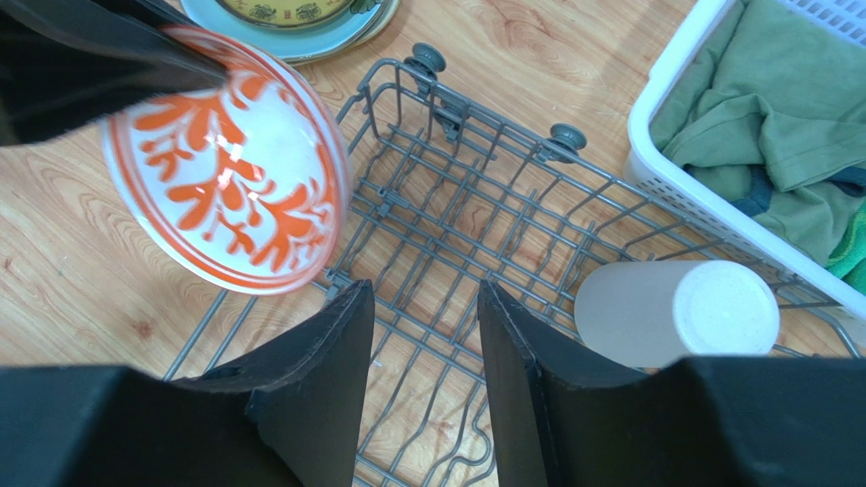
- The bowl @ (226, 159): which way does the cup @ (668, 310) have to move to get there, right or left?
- left
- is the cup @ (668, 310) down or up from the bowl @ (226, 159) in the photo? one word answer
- down
